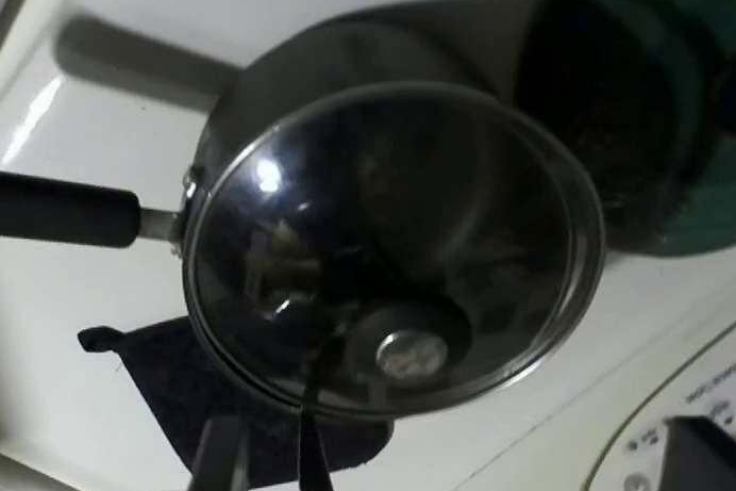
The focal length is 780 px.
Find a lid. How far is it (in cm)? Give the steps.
Pixel: (394, 263)
Edge pixels: (188, 296), (597, 204)
Size in the image = √((597 - 188)² + (296 - 204)²) = 419 px
True size ≈ 19.5 cm
Depth = focal length · true size / size in the image = 780 · 19.5 / 419 = 36.3 cm
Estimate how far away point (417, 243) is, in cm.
35.7
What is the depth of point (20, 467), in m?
0.587
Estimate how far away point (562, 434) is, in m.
0.593
